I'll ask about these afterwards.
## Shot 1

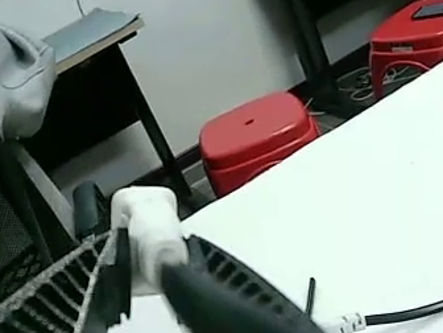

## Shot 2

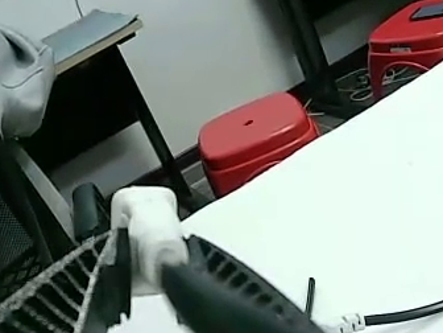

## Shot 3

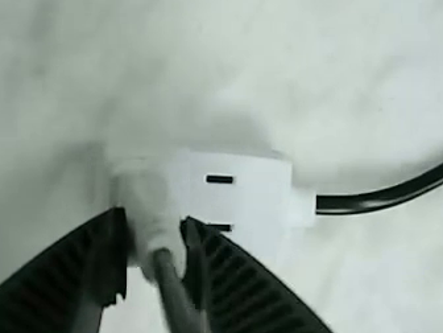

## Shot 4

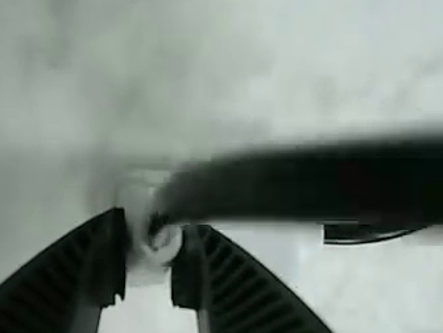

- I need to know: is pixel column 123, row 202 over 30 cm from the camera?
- no
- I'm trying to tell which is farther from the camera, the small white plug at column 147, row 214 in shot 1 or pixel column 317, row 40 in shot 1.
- It would be pixel column 317, row 40 in shot 1.
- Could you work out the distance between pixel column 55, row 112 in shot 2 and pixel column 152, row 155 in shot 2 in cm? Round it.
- Just about 40 cm.
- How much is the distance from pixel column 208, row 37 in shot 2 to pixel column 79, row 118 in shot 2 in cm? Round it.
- The distance is about 52 cm.
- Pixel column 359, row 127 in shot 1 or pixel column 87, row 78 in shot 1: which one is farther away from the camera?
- Pixel column 87, row 78 in shot 1, I'd say.
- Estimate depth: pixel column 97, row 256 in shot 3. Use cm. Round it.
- 12 cm from the camera.
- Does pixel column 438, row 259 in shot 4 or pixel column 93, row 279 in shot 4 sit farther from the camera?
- That would be pixel column 438, row 259 in shot 4.
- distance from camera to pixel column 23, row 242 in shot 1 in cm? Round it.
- The camera is 69 cm from pixel column 23, row 242 in shot 1.
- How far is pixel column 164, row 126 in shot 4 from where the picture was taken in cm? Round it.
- Its depth is about 16 cm.
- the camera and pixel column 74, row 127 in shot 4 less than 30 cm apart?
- yes
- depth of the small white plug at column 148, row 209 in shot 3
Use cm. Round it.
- I'd say 14 cm.
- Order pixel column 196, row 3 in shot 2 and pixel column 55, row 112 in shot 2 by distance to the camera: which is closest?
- Pixel column 55, row 112 in shot 2 is closest.
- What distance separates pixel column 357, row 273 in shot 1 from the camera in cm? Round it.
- 37 cm, roughly.
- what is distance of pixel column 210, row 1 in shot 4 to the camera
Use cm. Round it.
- Roughly 15 cm.
